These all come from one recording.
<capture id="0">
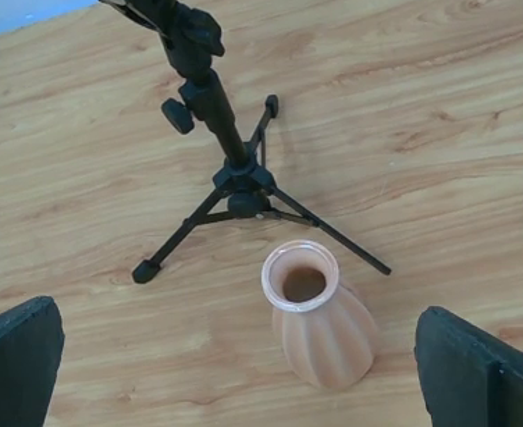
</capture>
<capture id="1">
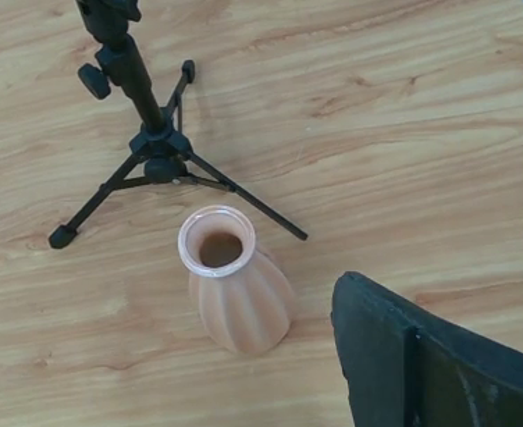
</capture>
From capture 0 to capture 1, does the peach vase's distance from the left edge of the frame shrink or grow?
shrink
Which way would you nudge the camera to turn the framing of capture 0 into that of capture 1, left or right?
right
